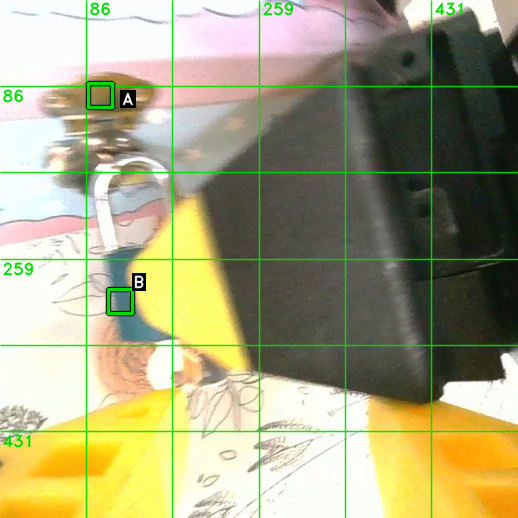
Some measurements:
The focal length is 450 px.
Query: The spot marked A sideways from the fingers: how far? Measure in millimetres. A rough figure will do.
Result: 37mm left
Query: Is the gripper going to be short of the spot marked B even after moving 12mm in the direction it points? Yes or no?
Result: yes
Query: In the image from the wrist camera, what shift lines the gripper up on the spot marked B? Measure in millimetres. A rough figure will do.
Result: 39mm left / 11mm up
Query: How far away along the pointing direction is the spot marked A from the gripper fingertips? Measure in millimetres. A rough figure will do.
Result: 26mm
